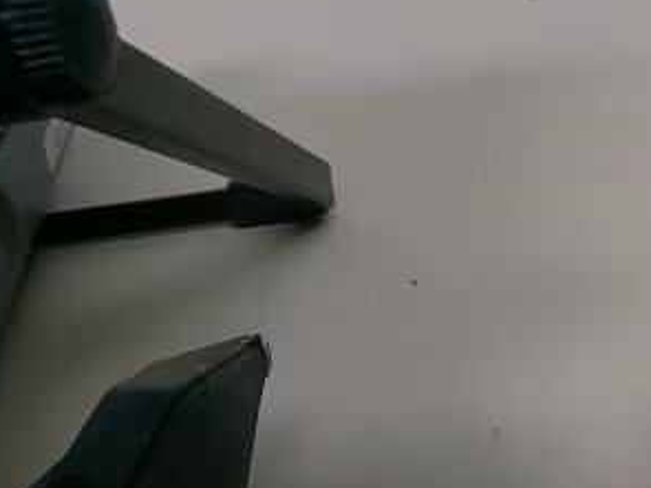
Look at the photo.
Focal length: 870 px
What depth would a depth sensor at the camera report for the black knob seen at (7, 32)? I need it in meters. 0.090 m.
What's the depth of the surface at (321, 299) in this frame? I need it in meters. 0.165 m.
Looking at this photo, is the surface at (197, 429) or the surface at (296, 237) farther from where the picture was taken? The surface at (296, 237).
